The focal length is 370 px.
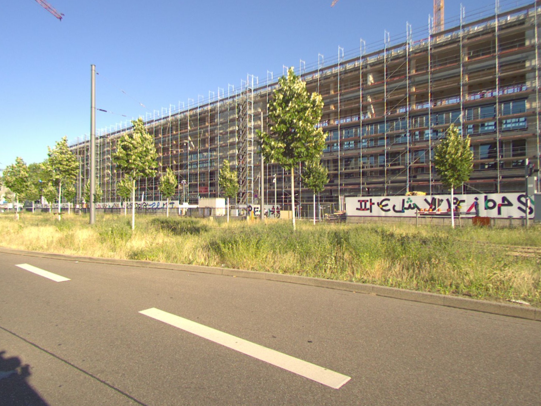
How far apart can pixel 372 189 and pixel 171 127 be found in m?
44.6

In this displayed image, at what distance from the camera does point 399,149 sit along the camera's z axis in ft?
142

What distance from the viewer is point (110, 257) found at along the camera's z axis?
9351mm

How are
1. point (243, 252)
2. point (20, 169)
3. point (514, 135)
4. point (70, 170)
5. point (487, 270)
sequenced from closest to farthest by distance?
point (487, 270) < point (243, 252) < point (70, 170) < point (20, 169) < point (514, 135)

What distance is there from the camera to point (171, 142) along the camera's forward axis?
252 ft

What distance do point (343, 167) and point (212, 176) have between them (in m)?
34.3

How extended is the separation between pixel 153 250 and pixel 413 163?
40.7 metres

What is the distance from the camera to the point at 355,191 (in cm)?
4868

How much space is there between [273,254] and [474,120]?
37310 millimetres

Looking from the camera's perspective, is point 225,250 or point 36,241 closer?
point 225,250

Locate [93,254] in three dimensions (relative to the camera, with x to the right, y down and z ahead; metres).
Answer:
(-4.83, 1.36, 9.66)

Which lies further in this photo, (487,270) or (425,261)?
(425,261)

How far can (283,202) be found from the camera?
6685 centimetres

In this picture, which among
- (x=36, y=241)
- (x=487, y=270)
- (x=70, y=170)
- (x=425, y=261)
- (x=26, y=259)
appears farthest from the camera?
(x=70, y=170)

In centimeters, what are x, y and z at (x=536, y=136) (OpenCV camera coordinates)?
(2494, -607, 3644)

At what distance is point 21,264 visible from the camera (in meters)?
8.75

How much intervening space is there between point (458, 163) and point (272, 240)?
16.8m

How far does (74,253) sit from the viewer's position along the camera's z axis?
9.81 metres

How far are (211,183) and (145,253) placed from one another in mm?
57564

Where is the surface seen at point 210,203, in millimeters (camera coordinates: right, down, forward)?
(-9700, 121, 58339)

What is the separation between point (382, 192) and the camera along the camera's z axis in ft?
152

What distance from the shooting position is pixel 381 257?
749cm

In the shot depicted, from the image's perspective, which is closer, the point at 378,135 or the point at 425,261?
the point at 425,261
